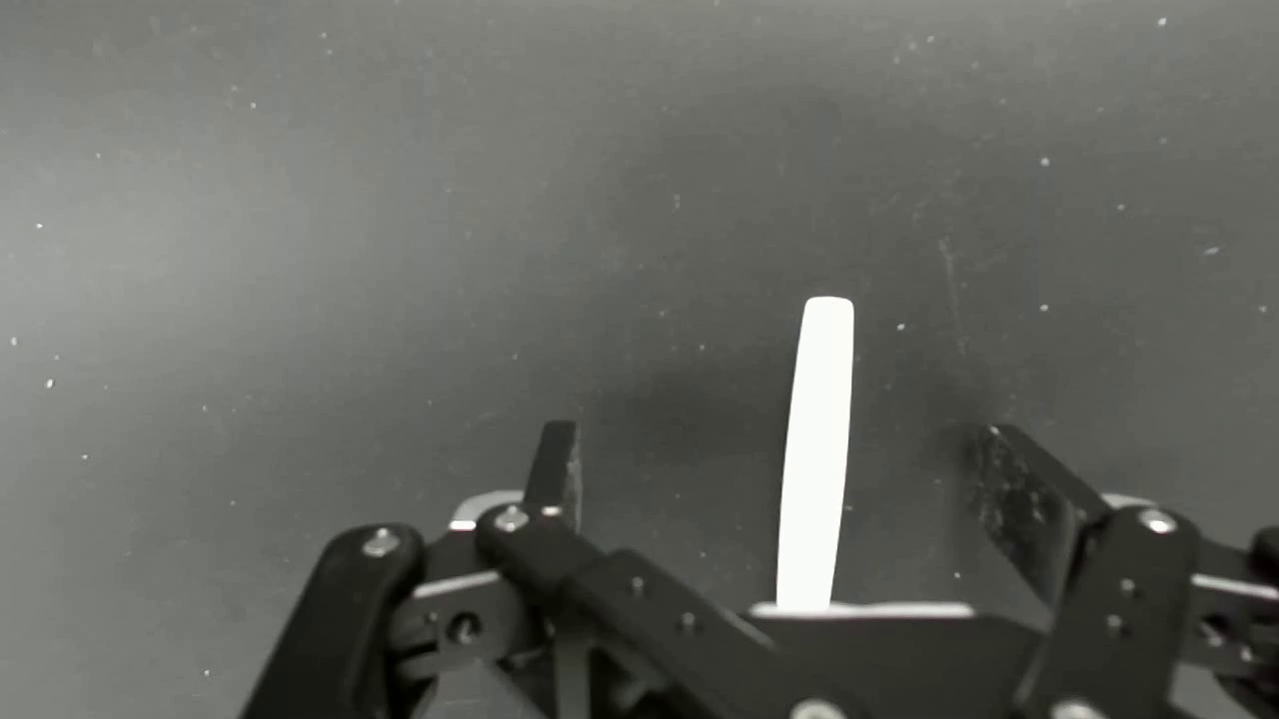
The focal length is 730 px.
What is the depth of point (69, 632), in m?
0.22
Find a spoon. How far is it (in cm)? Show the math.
Position in the image: (818, 454)
Edge pixels: (785, 451), (847, 456)
Size in pixels = √((847 - 785)² + (456 - 451)²) = 62 px
Physical size ≈ 1.4 cm
Depth = focal length · physical size / size in pixels = 730 · 1.4 / 62 = 16.5 cm
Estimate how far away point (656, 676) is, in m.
0.08
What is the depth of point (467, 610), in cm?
11.4
